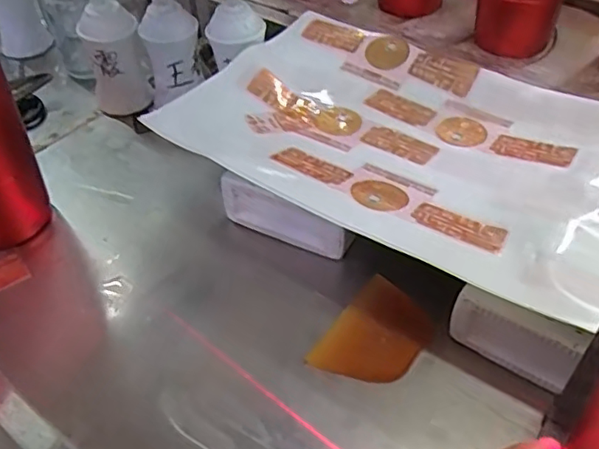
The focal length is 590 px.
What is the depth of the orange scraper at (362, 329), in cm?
39.4
